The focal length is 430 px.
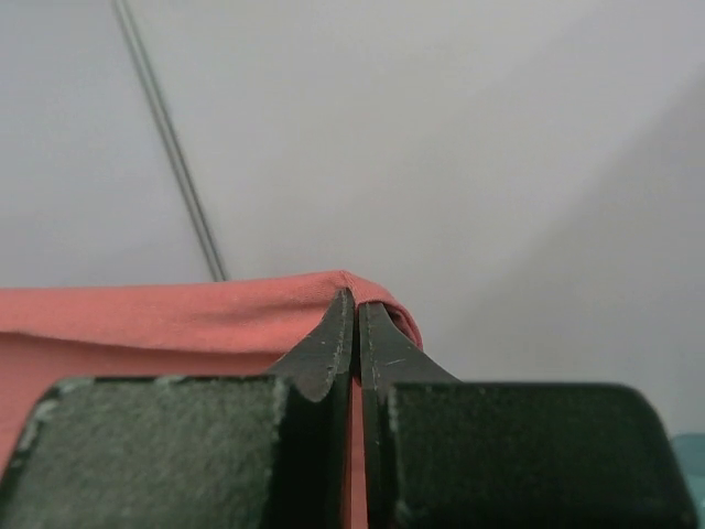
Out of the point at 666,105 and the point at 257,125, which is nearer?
the point at 666,105

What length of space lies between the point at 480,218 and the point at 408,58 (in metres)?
0.26

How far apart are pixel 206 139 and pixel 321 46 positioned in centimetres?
32.0

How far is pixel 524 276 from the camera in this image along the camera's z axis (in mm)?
666

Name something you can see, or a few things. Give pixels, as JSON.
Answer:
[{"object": "red cloth", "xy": [166, 314]}]

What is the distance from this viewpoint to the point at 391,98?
651 mm

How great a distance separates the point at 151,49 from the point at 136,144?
209mm

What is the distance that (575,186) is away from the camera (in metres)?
0.58

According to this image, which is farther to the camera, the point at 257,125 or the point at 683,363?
the point at 257,125

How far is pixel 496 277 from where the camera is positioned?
27.17 inches

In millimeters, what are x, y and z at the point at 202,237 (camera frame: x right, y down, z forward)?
(-360, -70, 995)

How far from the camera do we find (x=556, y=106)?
553 mm

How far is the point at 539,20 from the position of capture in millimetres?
525

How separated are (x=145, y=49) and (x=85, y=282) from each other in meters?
0.49

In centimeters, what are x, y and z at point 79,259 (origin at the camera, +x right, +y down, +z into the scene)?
(-57.1, -1.7, 87.6)

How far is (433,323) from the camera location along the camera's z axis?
785 millimetres

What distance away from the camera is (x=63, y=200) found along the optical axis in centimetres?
84.5

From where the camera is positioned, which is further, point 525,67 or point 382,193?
point 382,193
